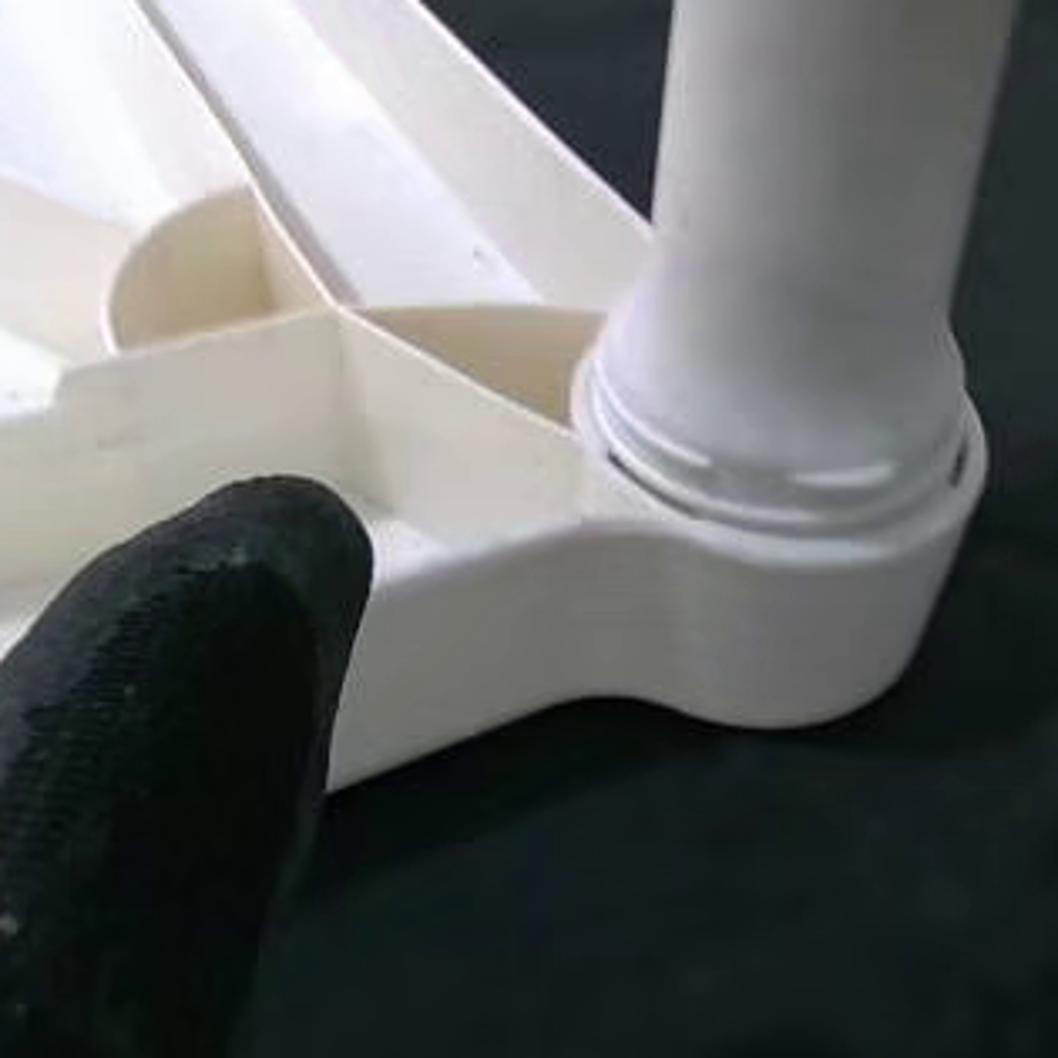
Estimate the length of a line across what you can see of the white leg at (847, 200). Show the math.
Physical span ≈ 3.7 cm
Edges: (659, 176), (968, 216)
Span in the image = √((968 - 659)² + (216 - 176)²) = 312 px
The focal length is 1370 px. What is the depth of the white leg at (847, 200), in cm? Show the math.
Distance from the camera = focal length · physical span / span in the image = 1370 · 3.7 / 312 = 16.2 cm
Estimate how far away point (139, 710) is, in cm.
6.8
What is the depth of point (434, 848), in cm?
17.7
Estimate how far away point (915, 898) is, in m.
0.182
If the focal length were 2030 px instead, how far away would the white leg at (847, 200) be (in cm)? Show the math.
Distance from the camera = focal length · physical span / span in the image = 2030 · 3.7 / 312 = 24.1 cm
